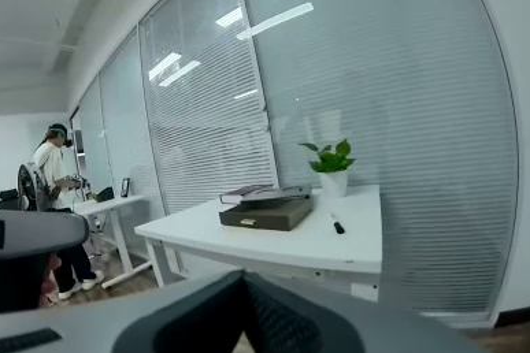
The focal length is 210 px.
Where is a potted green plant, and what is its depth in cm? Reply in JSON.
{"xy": [333, 164], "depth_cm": 68.9}
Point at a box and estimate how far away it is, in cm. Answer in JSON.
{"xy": [291, 215], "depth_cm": 49.3}
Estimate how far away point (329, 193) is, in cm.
71.6
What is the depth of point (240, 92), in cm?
106.2
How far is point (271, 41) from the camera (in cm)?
91.8
